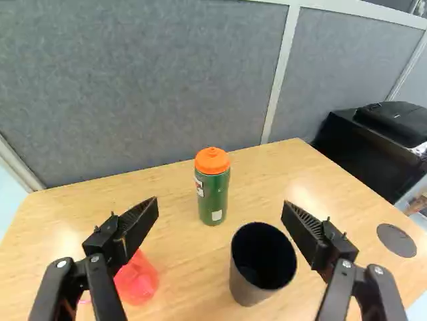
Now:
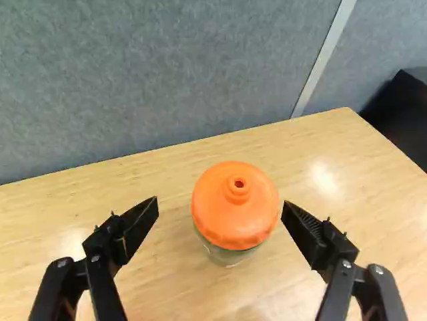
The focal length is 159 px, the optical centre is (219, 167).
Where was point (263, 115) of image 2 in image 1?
[239, 142]
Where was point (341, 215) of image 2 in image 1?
[288, 198]
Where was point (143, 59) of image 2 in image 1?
[166, 109]
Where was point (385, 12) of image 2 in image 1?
[305, 81]
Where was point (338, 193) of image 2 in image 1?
[287, 186]
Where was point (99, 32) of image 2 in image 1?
[147, 97]
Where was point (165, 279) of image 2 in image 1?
[174, 233]
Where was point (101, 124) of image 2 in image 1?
[135, 145]
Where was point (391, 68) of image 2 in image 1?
[324, 111]
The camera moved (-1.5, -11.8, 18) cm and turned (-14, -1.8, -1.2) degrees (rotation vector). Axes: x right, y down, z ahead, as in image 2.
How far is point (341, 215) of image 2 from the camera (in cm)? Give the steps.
Match in image 1: (288, 198)
Lens distortion: small
Corrected for the turn = (288, 198) rotated by (14, 1.8, 1.2) degrees = (292, 160)
Shift in y = 160 - 215 = -55 px
Pixels from centre = 160 - 167 = -7 px
Depth = (focal length * move down - pixels from centre * move ahead) / shift = (159 * (-11.8) - (-7) * 18) / (-55) = (-1876.2 - (-126)) / (-55) = -1750.2 / (-55) = 31.8 cm
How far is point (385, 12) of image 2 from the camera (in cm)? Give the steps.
Match in image 1: (305, 81)
Lens distortion: too large to triangulate
Depth by eye: about 33.9 cm
